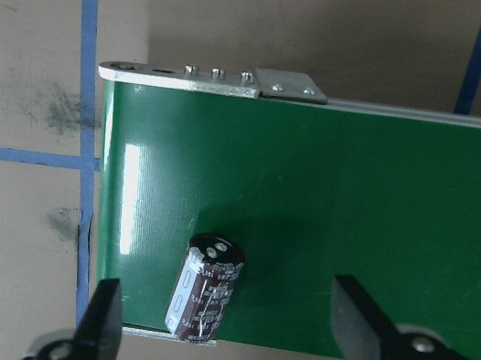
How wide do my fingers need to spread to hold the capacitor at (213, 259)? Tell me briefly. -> Around 3.0 centimetres, I'd say.
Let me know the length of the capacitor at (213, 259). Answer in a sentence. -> It comes to about 6.2 centimetres.
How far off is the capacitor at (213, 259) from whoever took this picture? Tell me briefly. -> About 21.7 centimetres.
